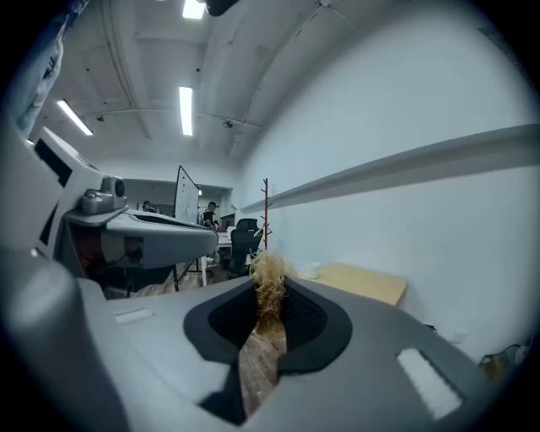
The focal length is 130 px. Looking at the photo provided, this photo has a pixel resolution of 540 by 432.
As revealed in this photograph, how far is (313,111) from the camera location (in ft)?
3.61

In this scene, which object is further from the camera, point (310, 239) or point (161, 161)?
point (161, 161)

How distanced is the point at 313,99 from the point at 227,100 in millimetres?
1606

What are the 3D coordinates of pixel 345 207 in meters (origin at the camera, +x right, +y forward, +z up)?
(0.624, 0.988, 0.050)

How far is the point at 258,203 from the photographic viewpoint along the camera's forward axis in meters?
2.42

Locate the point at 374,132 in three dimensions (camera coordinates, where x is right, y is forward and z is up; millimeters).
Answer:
(669, 613, 528)

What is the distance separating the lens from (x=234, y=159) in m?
3.70

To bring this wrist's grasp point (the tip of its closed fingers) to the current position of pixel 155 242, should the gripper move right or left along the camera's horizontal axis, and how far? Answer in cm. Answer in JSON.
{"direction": "left", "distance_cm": 7.6}

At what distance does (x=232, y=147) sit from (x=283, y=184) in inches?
93.86

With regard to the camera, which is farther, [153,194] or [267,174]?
[153,194]

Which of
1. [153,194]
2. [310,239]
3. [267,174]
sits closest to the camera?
[310,239]

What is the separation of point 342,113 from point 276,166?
3.558ft

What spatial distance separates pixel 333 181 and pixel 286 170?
634 mm

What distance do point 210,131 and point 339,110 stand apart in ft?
9.63

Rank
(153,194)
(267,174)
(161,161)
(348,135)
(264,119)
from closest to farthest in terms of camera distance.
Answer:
(348,135)
(267,174)
(264,119)
(161,161)
(153,194)

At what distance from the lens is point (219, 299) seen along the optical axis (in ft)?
0.21

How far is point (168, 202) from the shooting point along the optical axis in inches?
158.73

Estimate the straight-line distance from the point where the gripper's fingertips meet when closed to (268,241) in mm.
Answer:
2116

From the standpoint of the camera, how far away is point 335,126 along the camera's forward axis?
2.914ft

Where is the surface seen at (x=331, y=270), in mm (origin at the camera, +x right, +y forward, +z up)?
(435, 835, -412)

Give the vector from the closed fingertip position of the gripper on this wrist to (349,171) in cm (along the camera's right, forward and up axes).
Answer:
(60.5, 75.4, 37.5)

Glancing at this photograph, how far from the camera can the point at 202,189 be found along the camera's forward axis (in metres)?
4.39

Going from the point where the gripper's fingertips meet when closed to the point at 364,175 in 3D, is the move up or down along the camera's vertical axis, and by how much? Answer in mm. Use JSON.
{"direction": "up", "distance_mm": 350}

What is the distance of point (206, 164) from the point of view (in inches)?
129.55

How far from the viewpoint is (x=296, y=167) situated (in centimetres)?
135.2

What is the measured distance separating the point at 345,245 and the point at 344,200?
37.9cm

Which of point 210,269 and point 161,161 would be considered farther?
point 161,161
